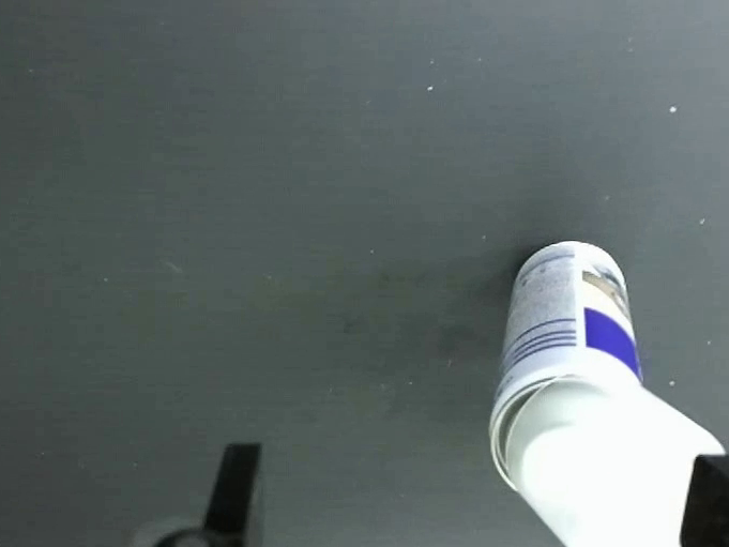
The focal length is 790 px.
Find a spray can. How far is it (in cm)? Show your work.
Pixel: (595, 444)
Edges: (498, 471), (643, 388)
Apparent size = √((643 − 498)² + (471 − 388)²) = 167 px
Actual size ≈ 6.1 cm
Depth = focal length × actual size / apparent size = 790 × 6.1 / 167 = 28.9 cm
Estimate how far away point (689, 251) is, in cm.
42.1
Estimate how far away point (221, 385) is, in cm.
54.1
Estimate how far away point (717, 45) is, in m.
0.374
